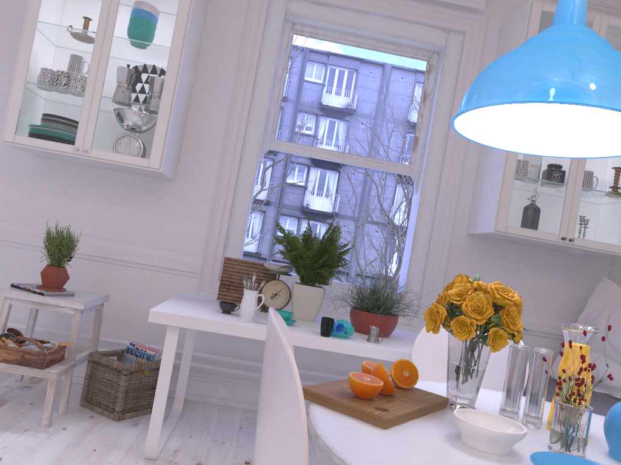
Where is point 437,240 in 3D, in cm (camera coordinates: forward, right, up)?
(329, 78, -5)

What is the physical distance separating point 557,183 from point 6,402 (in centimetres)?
303

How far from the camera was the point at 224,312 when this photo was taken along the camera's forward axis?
7.95 ft

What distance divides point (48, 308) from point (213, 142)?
1.29 meters

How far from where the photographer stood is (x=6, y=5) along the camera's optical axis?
3.14m

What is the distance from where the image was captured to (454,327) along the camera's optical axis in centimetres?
130

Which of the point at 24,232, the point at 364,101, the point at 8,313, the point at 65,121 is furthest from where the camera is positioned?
the point at 364,101

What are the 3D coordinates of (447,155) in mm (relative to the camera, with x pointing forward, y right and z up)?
(3309, 841, 472)

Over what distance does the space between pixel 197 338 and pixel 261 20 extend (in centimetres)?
194

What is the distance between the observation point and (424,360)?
206 centimetres

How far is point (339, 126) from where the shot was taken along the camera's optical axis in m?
3.41

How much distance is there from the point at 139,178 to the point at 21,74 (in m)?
0.80

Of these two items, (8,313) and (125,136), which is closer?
(8,313)

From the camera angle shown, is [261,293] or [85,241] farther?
[85,241]

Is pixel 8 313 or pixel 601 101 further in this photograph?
pixel 8 313

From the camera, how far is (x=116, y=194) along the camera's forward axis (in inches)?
124

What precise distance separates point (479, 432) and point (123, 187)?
8.65 ft

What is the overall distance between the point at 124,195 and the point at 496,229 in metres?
2.12

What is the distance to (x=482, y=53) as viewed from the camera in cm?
334

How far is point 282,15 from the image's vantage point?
3292mm

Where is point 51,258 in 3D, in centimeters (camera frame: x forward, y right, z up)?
(263, -126, -13)

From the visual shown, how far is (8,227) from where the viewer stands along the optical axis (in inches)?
122

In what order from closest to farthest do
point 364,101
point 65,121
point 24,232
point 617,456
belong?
point 617,456 → point 65,121 → point 24,232 → point 364,101
